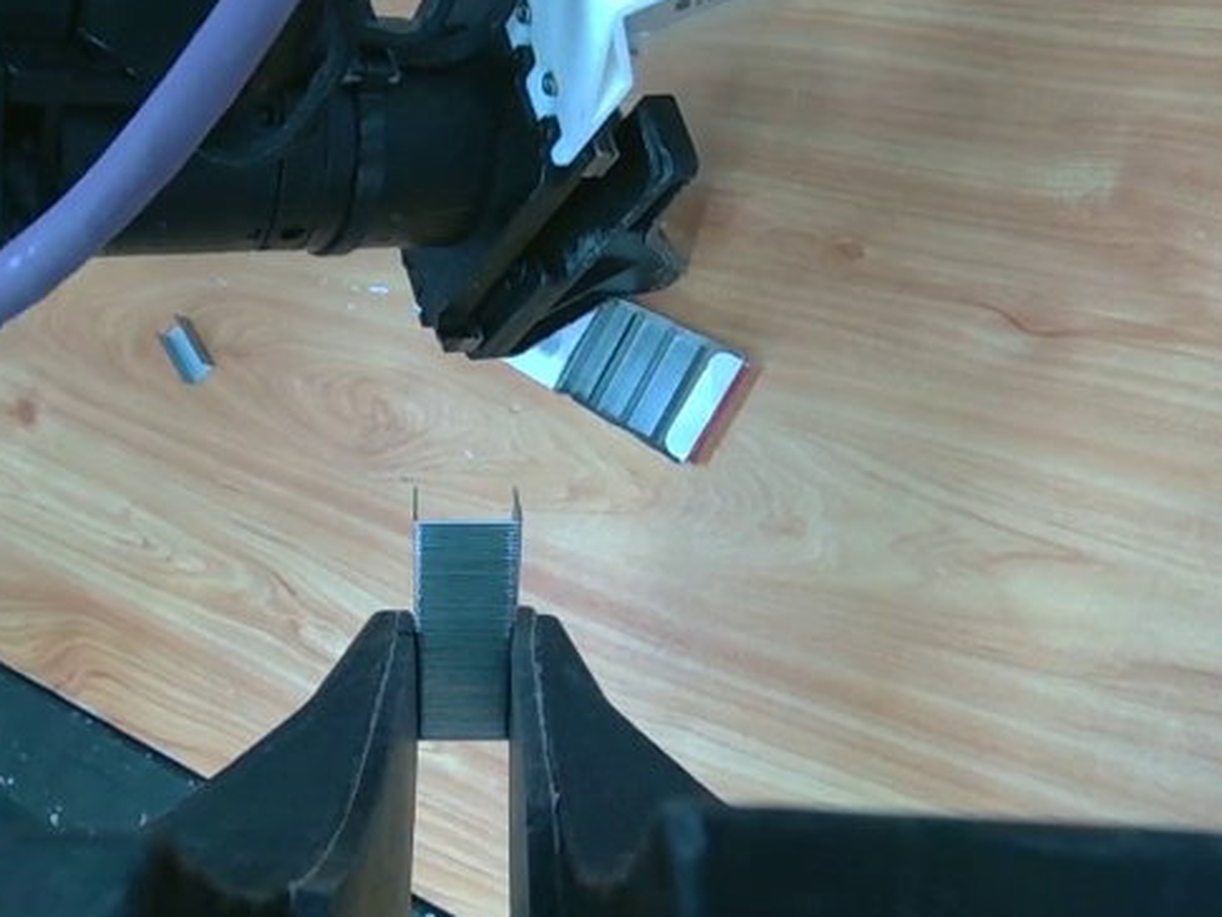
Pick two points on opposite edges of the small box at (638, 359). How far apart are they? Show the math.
Real size ≈ 4.0 cm
Endpoints: (604, 419), (663, 316)
Apparent size = √((663 - 604)² + (419 - 316)²) = 119 px
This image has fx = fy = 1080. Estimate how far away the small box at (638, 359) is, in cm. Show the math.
Depth = focal length × real size / apparent size = 1080 × 4.0 / 119 = 36.3 cm
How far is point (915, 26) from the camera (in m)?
0.341
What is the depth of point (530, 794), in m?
0.084
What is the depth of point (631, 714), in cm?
36.7
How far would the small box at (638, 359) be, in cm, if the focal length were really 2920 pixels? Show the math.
Depth = focal length × real size / apparent size = 2920 × 4.0 / 119 = 98.2 cm
